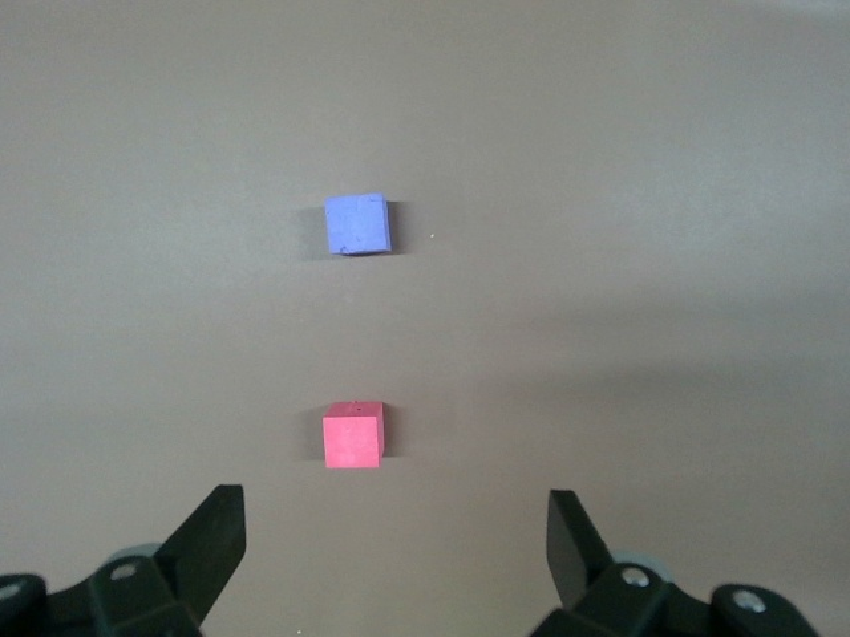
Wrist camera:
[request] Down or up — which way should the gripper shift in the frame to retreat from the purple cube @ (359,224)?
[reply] down
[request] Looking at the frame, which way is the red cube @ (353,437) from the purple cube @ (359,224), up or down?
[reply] down
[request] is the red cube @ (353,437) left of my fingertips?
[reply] yes
